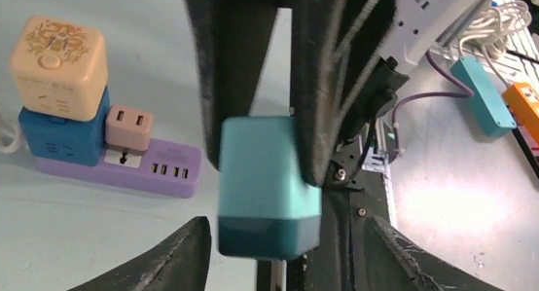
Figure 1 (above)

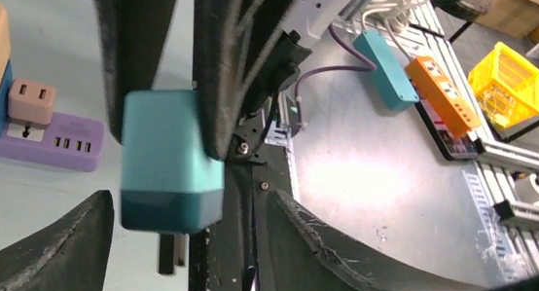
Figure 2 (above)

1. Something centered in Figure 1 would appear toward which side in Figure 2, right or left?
left
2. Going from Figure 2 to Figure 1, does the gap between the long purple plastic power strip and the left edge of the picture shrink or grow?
grow
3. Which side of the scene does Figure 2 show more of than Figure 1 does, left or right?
right
